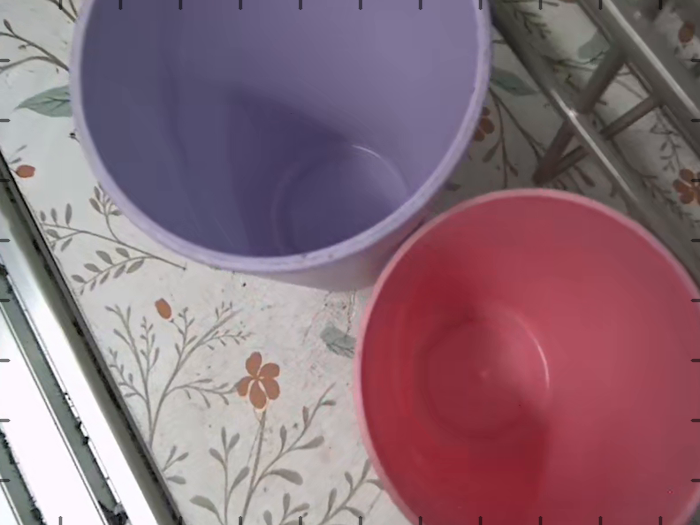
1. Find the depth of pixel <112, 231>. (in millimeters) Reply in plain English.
255 mm or so.
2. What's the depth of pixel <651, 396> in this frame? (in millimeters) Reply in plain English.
Roughly 155 mm from the viewpoint.
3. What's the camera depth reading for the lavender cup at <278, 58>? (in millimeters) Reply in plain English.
It's roughly 186 mm from the lens.
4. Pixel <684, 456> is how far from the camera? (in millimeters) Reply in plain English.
About 134 mm from the camera.
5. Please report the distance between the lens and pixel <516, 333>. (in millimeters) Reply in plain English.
That's 230 mm.
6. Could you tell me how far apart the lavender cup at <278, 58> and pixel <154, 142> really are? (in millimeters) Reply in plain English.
54 mm or so.
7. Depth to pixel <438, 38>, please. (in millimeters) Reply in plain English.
It's about 143 mm away.
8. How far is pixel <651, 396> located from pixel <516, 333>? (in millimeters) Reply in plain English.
roughly 77 mm
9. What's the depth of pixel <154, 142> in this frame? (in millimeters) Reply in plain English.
Approximately 151 mm.
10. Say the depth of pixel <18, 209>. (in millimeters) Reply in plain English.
Somewhere near 267 mm.
